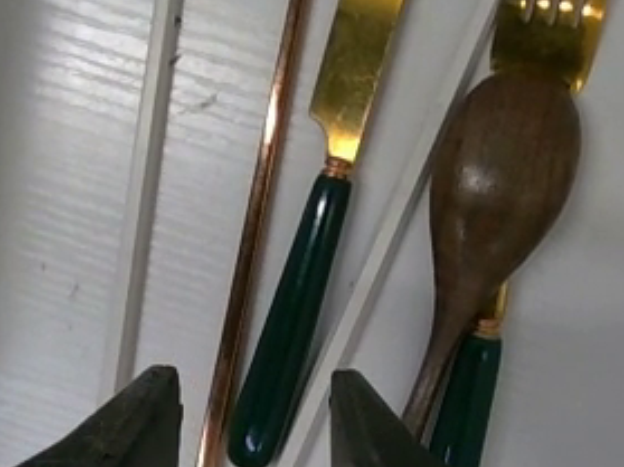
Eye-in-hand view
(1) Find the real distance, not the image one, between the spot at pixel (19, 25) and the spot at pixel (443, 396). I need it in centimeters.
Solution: ~15 centimeters
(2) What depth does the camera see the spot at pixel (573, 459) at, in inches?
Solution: ~9 inches
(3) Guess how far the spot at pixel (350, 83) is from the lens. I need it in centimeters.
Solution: ~22 centimeters
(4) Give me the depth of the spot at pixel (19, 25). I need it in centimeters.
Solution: ~23 centimeters
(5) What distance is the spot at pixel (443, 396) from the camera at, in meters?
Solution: ~0.22 meters
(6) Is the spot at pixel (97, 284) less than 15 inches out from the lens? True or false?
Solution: True
